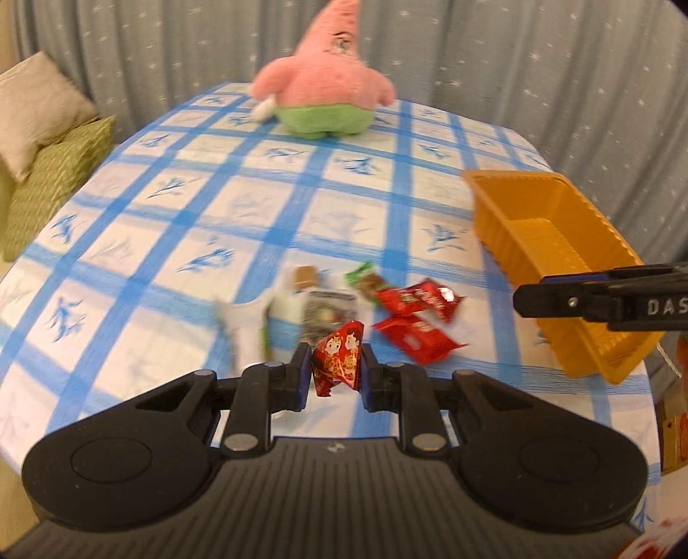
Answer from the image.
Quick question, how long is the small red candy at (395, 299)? Somewhere around 35 mm.
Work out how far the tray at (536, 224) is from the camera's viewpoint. The tray at (536, 224) sits about 390 mm away.
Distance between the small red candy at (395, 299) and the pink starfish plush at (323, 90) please Estimated: 319 mm.
